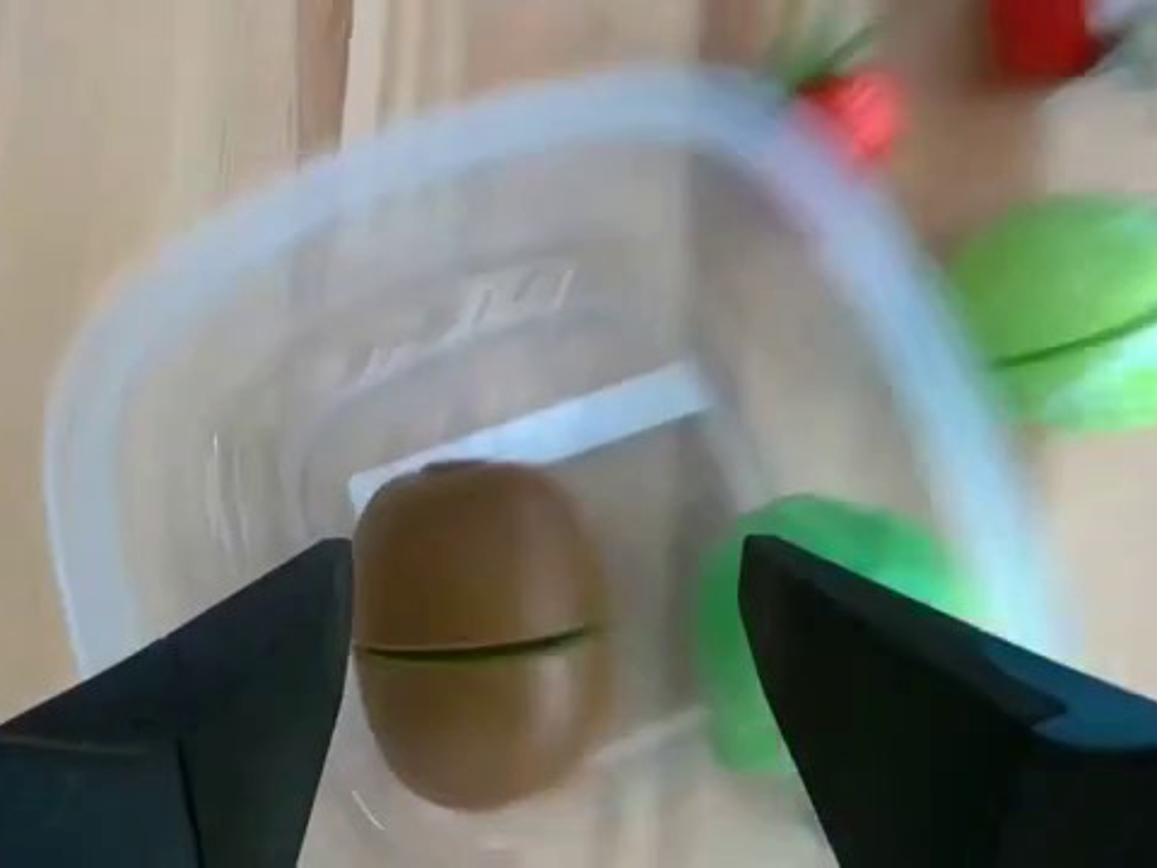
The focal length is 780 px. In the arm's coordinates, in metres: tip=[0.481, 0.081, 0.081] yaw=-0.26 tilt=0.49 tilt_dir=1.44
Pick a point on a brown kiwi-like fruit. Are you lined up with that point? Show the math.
Brown kiwi-like fruit: at (473, 632)
Spot straight below the gripper: (551, 563)
Gap right in the picture ≈ -0.013 m
Gap up in the picture ≈ -0.012 m
Picture right, in the arm's axes = (cos(yaw), sin(yaw)) = (cos(-0.26), sin(-0.26)) = (0.966, -0.257)
Picture up, in the arm's axes = (-sin(yaw), cos(yaw)) = (0.257, 0.966)
Move = gap right × picture right + gap up × picture up = -0.013 × (0.966, -0.257) + (-0.012) × (0.257, 0.966) = (-0.016, -0.008) m
Goal = tip + move = (0.481, 0.081) + (-0.016, -0.008) = (0.465, 0.073) m
Length of the move = √((-0.016)² + (-0.008)²) = 0.018 m
Lined up (within 0.02 m)? 0.018 < 0.02, so yes
